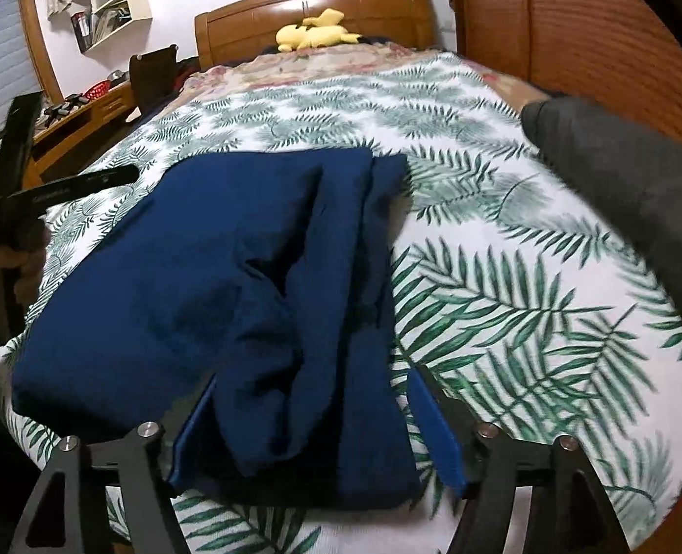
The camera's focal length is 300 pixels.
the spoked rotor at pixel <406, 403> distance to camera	not in this picture
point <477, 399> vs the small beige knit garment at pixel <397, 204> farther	can't see any small beige knit garment
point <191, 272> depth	0.148 m
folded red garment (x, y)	folded red garment not found
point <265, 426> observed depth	0.093 m
